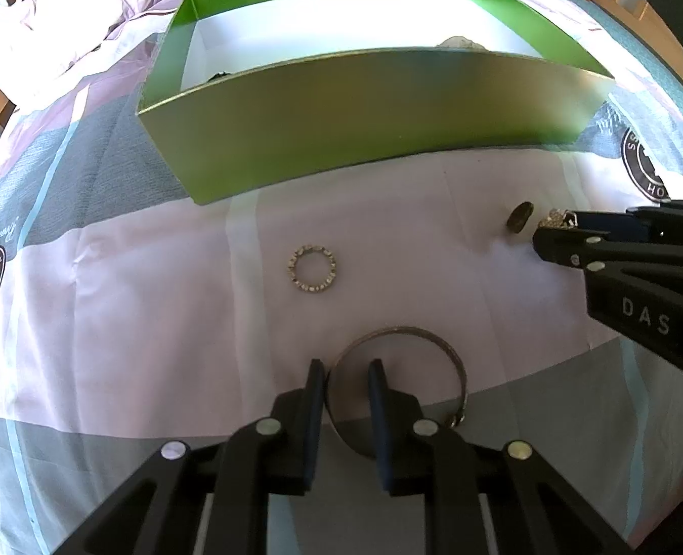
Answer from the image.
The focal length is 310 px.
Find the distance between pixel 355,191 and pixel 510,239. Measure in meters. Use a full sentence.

As the crow flies, pixel 355,191 to pixel 510,239 is 0.086 meters.

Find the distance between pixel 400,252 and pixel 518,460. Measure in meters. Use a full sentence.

As the crow flies, pixel 400,252 to pixel 518,460 is 0.105 meters.

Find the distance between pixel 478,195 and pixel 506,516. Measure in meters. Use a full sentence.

As the crow flies, pixel 478,195 to pixel 506,516 is 0.152 meters.

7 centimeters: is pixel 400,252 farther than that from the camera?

Yep

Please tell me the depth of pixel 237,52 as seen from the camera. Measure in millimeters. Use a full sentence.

Relative to the camera, pixel 237,52 sits at a depth of 214 millimeters.

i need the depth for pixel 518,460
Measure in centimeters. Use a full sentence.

Along the camera's viewing axis, pixel 518,460 is 5.7 centimeters out.

